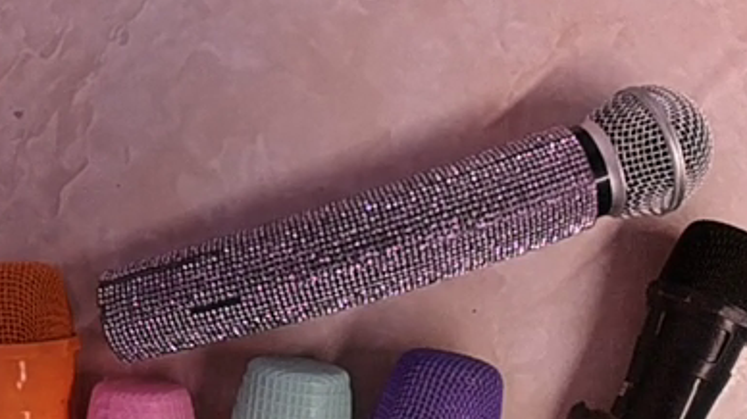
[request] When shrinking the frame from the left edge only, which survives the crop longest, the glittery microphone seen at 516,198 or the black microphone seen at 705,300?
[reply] the black microphone
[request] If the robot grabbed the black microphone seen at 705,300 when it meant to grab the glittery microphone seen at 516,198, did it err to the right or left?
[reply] right
